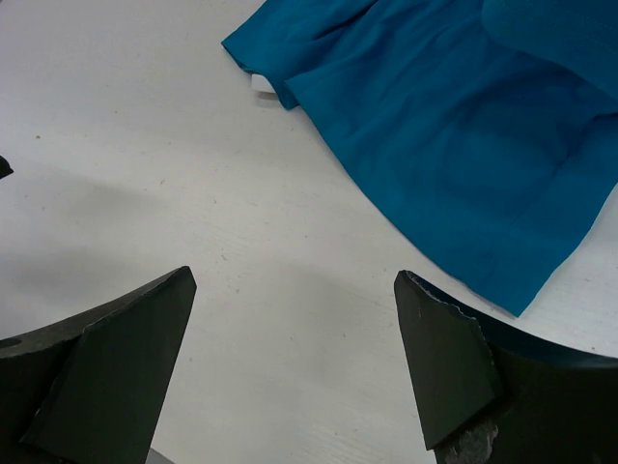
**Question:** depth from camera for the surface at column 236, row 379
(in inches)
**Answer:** Approx. 11.4 inches.

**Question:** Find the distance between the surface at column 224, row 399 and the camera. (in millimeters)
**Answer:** Approx. 286 millimeters.

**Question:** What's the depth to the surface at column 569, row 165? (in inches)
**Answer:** Approx. 10.9 inches.

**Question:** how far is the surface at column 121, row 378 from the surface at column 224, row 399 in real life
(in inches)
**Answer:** Approx. 8.3 inches.

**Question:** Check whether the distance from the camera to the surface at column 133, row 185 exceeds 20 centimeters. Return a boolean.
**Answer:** True

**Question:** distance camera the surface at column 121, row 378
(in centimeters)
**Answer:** Approx. 9.5 centimeters.

